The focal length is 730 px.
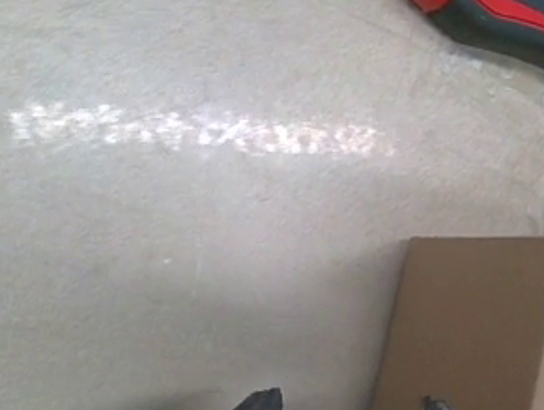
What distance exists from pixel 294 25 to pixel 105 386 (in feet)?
0.32

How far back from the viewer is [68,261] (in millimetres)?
168

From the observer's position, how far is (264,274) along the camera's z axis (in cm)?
18.3

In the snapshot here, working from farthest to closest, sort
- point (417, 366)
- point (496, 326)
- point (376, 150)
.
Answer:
point (376, 150)
point (417, 366)
point (496, 326)

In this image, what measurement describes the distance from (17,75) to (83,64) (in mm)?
13

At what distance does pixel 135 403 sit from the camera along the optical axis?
171 mm

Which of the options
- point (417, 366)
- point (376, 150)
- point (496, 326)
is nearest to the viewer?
point (496, 326)

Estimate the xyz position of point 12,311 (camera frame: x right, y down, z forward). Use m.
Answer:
(-0.055, 0.023, 0.163)

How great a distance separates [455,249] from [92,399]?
9.1 cm

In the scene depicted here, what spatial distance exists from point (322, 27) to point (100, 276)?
82mm

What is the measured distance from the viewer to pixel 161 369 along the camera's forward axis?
0.568 ft

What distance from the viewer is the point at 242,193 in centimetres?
18.2

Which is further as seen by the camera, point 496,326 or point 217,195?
point 217,195

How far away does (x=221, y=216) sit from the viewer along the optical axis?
18.0cm

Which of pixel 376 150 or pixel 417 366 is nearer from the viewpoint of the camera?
pixel 417 366

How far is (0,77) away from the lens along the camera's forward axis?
6.51 inches

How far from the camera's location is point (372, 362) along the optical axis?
0.628 feet

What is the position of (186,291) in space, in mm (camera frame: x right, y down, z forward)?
(-20, 21, 176)

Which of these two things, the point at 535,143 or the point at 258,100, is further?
the point at 535,143

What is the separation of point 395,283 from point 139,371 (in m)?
0.07

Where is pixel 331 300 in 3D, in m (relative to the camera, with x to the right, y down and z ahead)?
(0.016, 0.025, 0.188)

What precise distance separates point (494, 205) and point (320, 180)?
0.06 m

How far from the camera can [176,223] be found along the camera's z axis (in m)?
0.18
